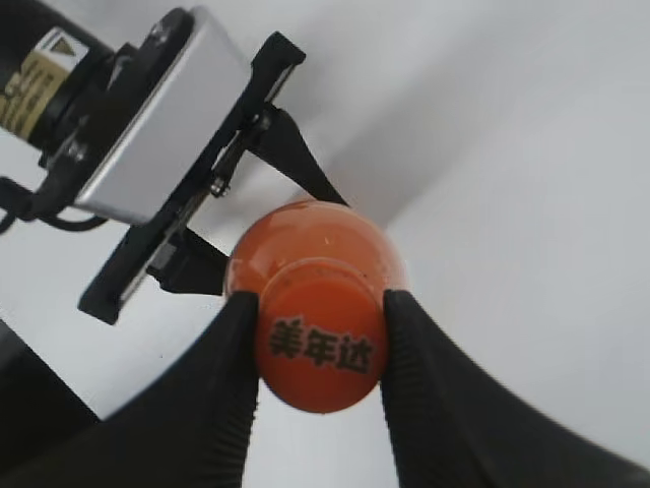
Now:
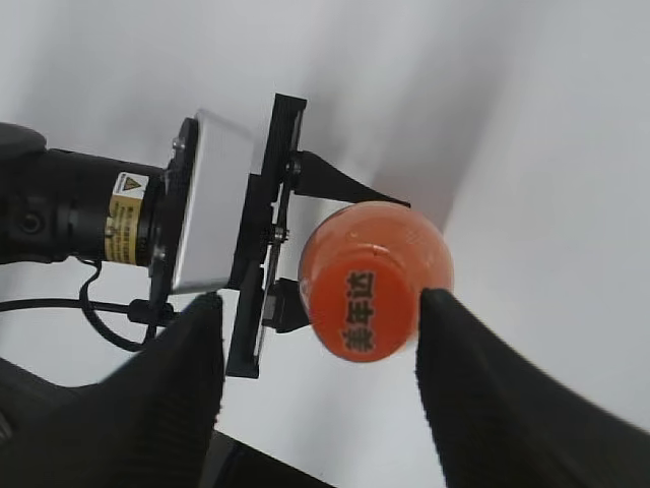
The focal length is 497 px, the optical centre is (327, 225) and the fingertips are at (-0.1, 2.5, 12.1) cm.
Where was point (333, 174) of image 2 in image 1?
[300, 148]
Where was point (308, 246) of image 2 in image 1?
[256, 227]
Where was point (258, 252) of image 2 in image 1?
[183, 196]
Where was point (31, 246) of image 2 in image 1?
out of view
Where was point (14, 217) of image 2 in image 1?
out of view
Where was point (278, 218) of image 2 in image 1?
[219, 165]
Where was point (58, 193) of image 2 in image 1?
out of view
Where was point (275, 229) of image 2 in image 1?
[215, 179]
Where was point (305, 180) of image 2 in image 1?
[266, 140]
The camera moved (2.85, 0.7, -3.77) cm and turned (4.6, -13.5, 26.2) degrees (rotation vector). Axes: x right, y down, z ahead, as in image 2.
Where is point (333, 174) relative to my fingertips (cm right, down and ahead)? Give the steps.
Match in image 1: (300, 148)
Lens distortion: small
With the camera's turn undone = (300, 148) rotated by (-4.6, 13.5, -26.2) degrees = (391, 180)
Disparity in x = 391 − 333 = 58 px
Pixels from centre = 391 − 327 = 64 px
Depth = (focal length × move right − pixels from centre × move ahead) ÷ disparity = (497 × 2.85 − 64 × (-3.77)) ÷ 58 = (1416.45 − (-241.28)) ÷ 58 = 1657.73 ÷ 58 = 28.6 cm
Right of the camera = (x − centre x) × depth ÷ focal length = (333 − 327) × 28.6 ÷ 497 = 0.3 cm
Down from the camera = (y − centre y) × depth ÷ focal length = (174 − 225) × 28.6 ÷ 497 = -2.9 cm
From the fingertips = (right, down, depth) − fingertips = (0.3, -2.9, 28.6) − (-0.1, 2.5, 12.1) = (0.4, -5.4, 16.5) cm
Between the fingers? no
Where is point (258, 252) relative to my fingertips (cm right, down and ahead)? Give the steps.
Match in image 1: (183, 196)
Lens distortion: small
With the camera's turn undone = (183, 196) rotated by (-4.6, 13.5, -26.2) degrees = (311, 273)
Disparity in x = 311 − 258 = 53 px
Pixels from centre = 311 − 327 = -16 px
Depth = (focal length × move right − pixels from centre × move ahead) ÷ disparity = (497 × 2.85 − (-16) × (-3.77)) ÷ 53 = (1416.45 − 60.32) ÷ 53 = 1356.13 ÷ 53 = 25.6 cm
Right of the camera = (x − centre x) × depth ÷ focal length = (258 − 327) × 25.6 ÷ 497 = -3.6 cm
Down from the camera = (y − centre y) × depth ÷ focal length = (252 − 225) × 25.6 ÷ 497 = 1.4 cm
From the fingertips = (right, down, depth) − fingertips = (-3.6, 1.4, 25.6) − (-0.1, 2.5, 12.1) = (-3.5, -1.1, 13.5) cm
Between the fingers? no
